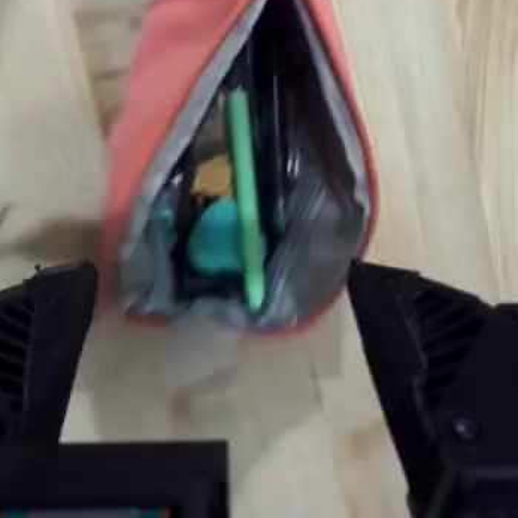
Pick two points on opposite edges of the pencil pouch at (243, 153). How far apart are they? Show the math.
Physical size ≈ 11.8 cm
Opposite edges: (109, 145), (373, 161)
Size in pixels = sqrt((373 - 109)^2 + (161 - 145)^2) = 264 px
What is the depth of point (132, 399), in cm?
32.0
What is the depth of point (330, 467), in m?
0.34
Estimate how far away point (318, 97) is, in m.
0.24
